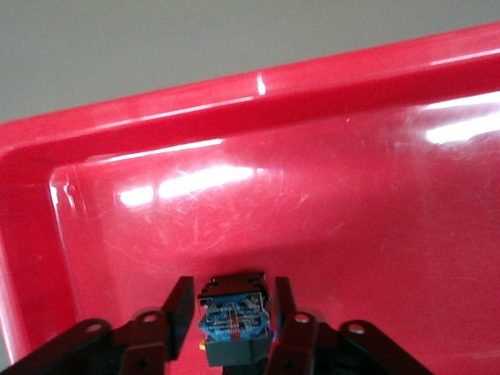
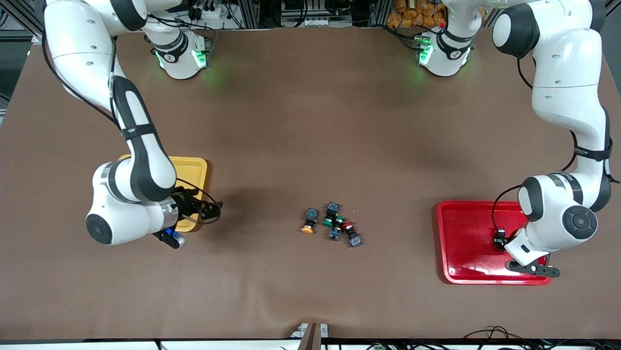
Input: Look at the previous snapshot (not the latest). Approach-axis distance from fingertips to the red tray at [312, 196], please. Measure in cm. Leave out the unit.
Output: 0.7
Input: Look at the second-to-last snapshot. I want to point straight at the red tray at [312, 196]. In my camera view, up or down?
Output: up
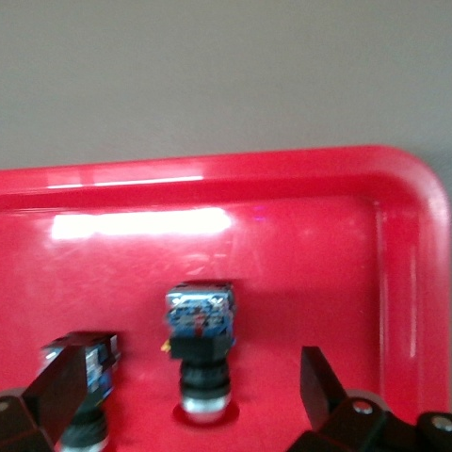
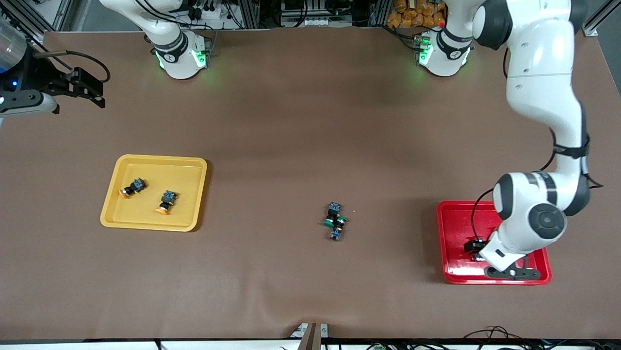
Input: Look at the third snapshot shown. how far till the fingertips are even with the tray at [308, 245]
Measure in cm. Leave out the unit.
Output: 5.0
